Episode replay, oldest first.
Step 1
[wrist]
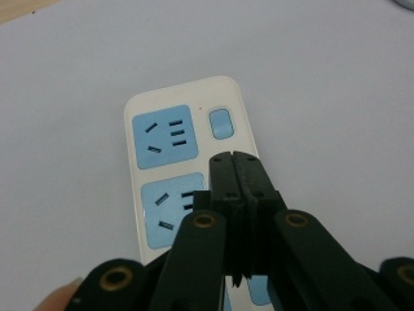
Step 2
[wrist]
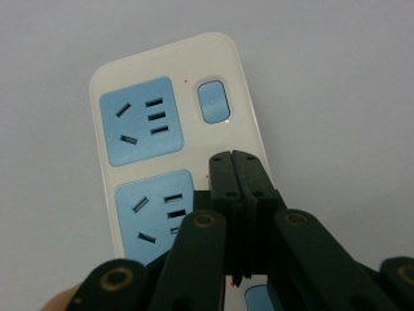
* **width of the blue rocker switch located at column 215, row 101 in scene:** 0.012 metres
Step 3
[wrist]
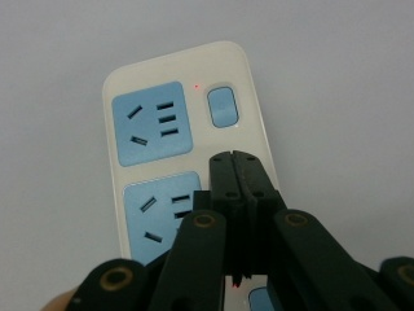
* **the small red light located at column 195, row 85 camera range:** 0.128 metres
